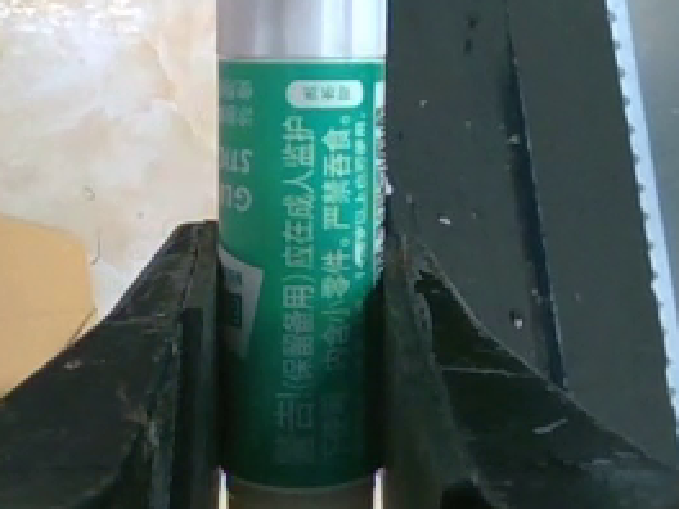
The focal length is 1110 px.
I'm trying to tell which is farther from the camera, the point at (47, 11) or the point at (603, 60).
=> the point at (603, 60)
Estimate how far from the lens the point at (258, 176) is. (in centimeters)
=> approx. 12.1 centimetres
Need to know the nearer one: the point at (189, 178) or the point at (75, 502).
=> the point at (75, 502)
